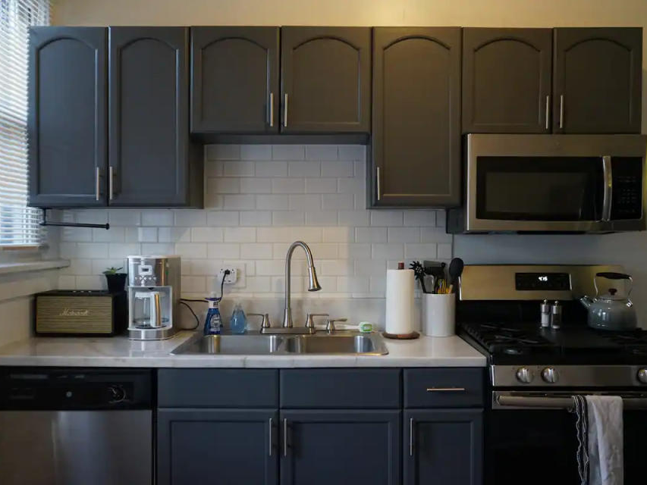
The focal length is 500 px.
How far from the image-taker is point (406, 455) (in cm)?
197

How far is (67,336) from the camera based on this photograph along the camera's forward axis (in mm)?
2381

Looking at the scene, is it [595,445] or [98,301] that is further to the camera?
[98,301]

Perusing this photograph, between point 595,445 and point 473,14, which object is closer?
point 595,445

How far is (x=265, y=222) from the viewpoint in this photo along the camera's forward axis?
2621mm

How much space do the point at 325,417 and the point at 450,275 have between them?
3.28 ft

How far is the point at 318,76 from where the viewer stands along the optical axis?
7.42ft

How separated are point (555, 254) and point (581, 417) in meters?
0.98

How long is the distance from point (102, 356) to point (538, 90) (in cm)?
218

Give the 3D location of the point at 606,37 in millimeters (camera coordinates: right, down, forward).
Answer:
(1271, -921, 2241)

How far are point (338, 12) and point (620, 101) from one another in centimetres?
142

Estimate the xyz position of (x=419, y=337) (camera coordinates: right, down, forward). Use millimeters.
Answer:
(459, 457, 2405)

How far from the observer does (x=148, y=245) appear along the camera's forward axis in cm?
263

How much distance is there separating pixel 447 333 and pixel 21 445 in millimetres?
1873

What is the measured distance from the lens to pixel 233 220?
262 centimetres

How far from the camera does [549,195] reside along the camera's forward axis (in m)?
2.25

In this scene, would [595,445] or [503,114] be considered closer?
[595,445]

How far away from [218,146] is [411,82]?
103cm

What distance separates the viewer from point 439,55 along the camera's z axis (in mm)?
2262

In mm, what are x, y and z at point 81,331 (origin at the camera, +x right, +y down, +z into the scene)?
(-1133, 417, 2367)

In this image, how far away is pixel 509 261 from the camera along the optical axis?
2.61 m
